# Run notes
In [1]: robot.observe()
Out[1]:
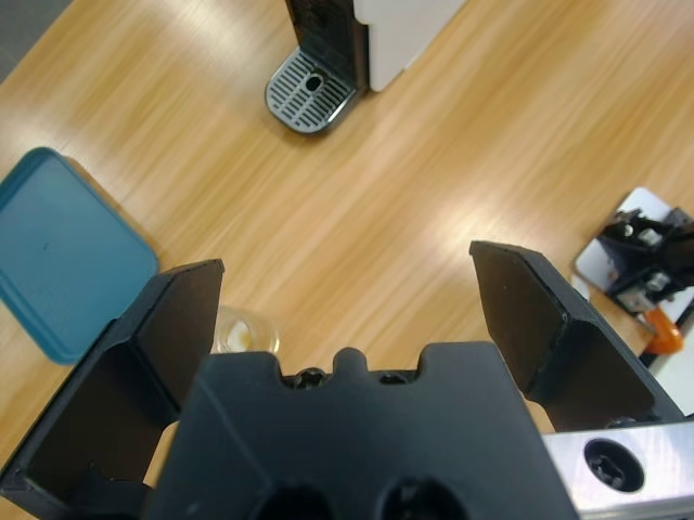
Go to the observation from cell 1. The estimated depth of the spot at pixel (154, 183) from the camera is 0.371 m.
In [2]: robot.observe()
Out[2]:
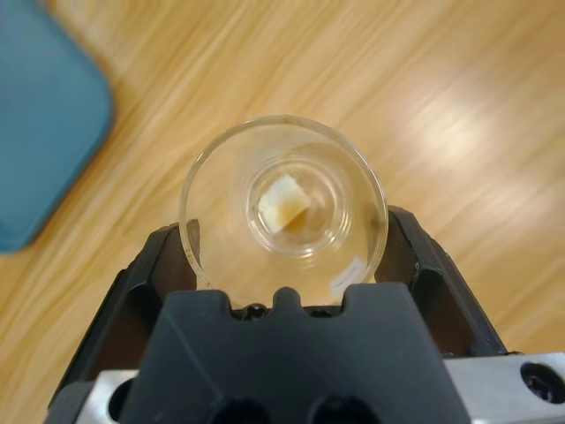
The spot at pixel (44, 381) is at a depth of 0.227 m.
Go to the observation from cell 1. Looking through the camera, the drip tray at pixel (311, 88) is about 0.340 m away.
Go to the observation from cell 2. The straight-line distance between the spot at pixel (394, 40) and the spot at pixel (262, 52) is 0.077 m.
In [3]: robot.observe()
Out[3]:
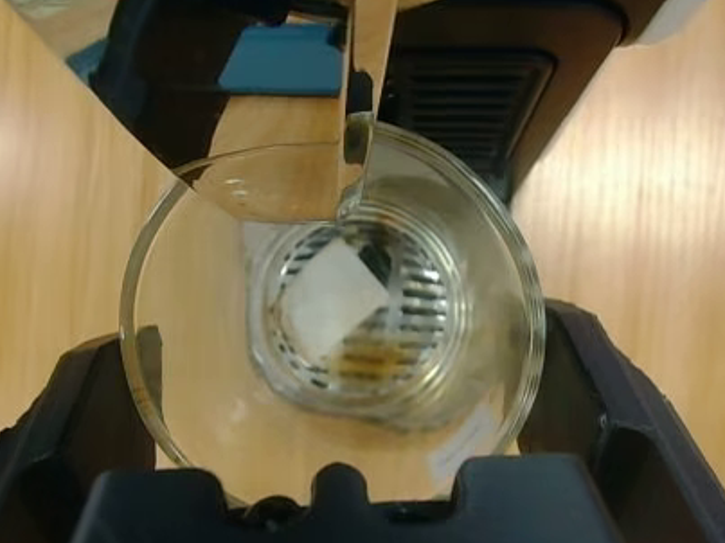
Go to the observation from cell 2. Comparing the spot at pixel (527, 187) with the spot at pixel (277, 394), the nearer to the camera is the spot at pixel (277, 394).
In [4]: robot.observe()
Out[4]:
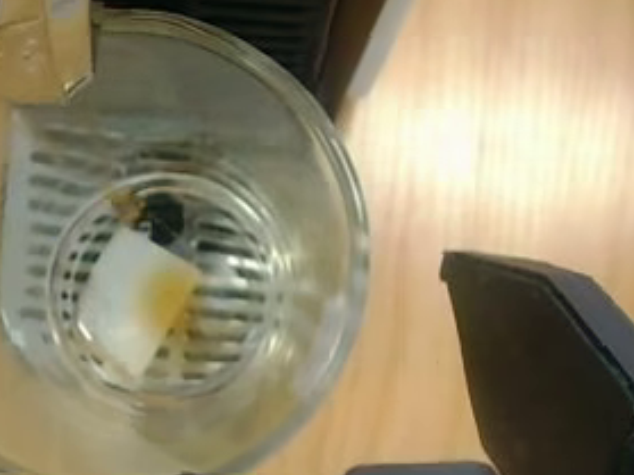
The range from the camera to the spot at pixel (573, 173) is 0.214 m.
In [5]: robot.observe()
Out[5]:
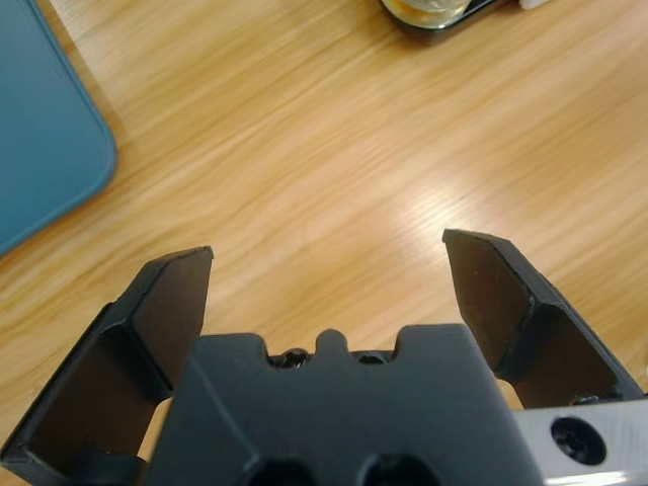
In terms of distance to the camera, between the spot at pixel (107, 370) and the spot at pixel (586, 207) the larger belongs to the spot at pixel (586, 207).
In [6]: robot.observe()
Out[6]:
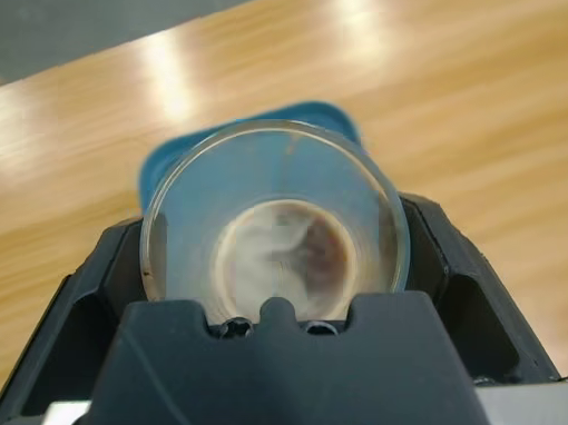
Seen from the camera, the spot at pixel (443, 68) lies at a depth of 0.263 m.
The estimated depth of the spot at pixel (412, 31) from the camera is 0.278 m.
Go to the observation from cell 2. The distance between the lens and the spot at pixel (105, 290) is 0.204 m.
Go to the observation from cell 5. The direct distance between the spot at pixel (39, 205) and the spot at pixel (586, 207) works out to 0.404 m.
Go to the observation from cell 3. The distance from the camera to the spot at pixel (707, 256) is 0.188 m.
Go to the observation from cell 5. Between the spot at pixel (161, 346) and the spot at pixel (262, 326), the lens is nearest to the spot at pixel (161, 346).
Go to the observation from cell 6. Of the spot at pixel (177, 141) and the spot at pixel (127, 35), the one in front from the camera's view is the spot at pixel (177, 141).
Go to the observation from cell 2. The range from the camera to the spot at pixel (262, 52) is 0.160 m.
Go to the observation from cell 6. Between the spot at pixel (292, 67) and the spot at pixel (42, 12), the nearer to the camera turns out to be the spot at pixel (292, 67).
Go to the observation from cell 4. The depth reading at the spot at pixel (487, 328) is 0.111 m.
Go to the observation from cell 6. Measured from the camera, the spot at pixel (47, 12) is 1.485 m away.
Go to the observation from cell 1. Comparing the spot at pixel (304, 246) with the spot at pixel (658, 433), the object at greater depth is the spot at pixel (304, 246).
